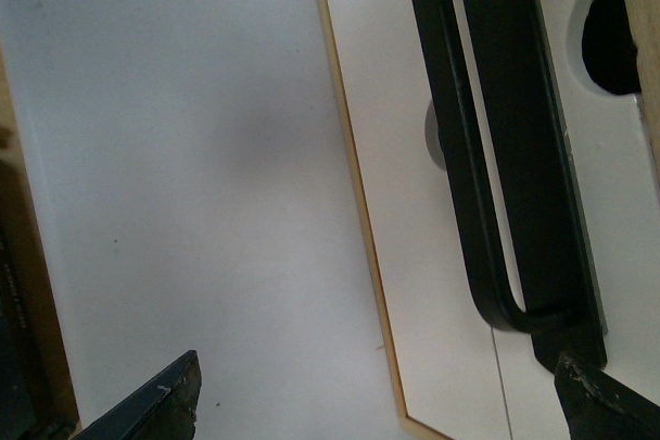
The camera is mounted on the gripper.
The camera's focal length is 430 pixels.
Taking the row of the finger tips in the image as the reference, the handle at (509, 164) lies above it.
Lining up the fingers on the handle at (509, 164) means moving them 2.1 inches right and 1.0 inches up.
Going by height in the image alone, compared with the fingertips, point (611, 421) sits lower.
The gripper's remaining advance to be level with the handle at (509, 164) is 2.9 inches.
